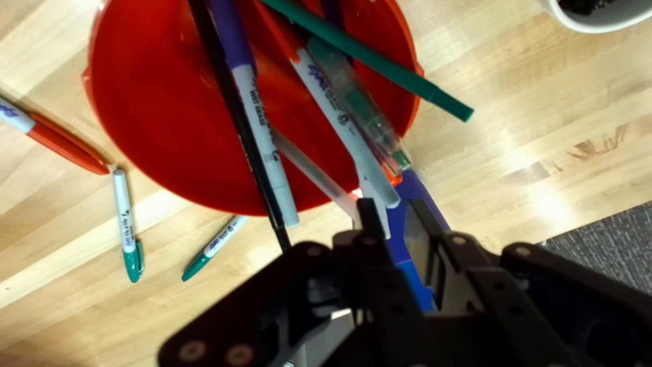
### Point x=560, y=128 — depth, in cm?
approx. 29.6 cm

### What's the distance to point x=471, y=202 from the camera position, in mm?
approx. 347 mm

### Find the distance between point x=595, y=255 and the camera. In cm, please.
approx. 223.3 cm

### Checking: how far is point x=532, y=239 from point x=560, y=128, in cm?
approx. 14.4 cm

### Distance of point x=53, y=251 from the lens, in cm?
approx. 33.6 cm

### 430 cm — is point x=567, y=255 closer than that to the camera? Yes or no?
yes

